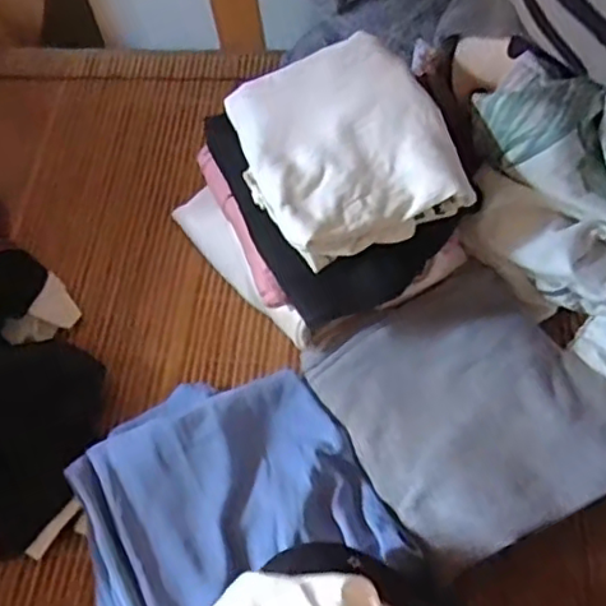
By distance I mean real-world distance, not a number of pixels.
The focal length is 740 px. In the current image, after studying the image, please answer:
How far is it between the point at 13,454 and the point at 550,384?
0.499 meters

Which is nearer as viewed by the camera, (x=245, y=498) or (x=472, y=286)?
(x=245, y=498)

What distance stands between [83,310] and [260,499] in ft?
1.007

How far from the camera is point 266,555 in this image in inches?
24.28

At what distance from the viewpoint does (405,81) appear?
2.254ft

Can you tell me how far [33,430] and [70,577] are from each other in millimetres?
141

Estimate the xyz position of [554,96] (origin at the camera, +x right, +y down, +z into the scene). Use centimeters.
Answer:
(23.2, -19.1, 67.8)

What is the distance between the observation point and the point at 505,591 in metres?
0.606

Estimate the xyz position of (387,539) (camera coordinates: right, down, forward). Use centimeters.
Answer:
(7.0, 19.7, 62.1)

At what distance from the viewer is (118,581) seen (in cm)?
60.7

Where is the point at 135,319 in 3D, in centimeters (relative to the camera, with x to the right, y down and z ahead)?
(-18.0, 1.8, 80.4)

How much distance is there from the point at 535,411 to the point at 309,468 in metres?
0.205

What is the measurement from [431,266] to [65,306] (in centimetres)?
39.2

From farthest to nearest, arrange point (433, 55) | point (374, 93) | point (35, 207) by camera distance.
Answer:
point (35, 207)
point (433, 55)
point (374, 93)

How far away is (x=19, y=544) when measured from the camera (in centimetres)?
67.4

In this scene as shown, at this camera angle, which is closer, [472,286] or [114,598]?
[114,598]

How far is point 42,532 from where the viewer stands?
687 millimetres

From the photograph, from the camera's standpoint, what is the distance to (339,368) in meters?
0.698

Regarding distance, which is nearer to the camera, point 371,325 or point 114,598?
point 114,598

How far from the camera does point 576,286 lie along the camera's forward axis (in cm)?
69.7

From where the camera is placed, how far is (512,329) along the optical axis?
701 millimetres

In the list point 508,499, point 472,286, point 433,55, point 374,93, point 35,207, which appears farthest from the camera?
point 35,207

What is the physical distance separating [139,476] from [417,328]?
288 mm
